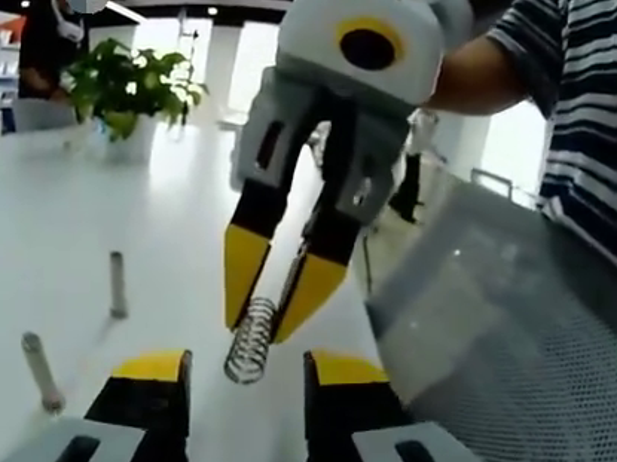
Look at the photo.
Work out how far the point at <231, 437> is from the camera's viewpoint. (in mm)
159
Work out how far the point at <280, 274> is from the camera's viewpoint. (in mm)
365
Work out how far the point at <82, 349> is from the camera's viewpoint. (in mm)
175
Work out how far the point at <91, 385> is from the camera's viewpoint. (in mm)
153
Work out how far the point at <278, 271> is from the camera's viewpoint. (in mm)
370
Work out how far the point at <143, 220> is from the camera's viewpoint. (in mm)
406
